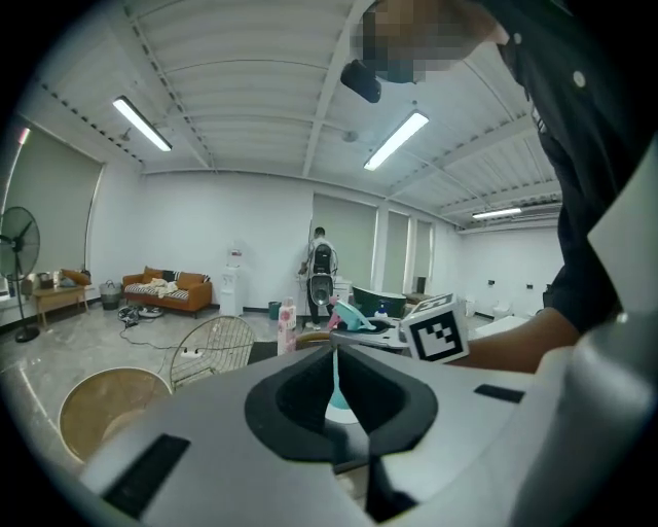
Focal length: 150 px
How far away from the viewer does the spot at pixel (335,287) sit?
Options: 17.6 ft | 35.0 ft | 8.8 ft | 4.4 ft
8.8 ft
Could you estimate how far the spray bottle @ (354,317) is from the camera?
Options: 1.6 ft | 1.1 ft | 0.8 ft
0.8 ft
Please give distance of the spot at pixel (407,185) from the spray bottle @ (354,317).
Options: 6.7 ft | 10.3 ft | 4.3 ft | 15.9 ft
10.3 ft
What is the direct line distance between the spot at pixel (339,172) and the spot at pixel (335,287)?
Options: 7.2 ft | 3.7 ft
7.2 ft
Estimate the true distance between the spot at pixel (341,146) and the spot at pixel (301,223).
Options: 5.0 ft | 2.8 ft
5.0 ft
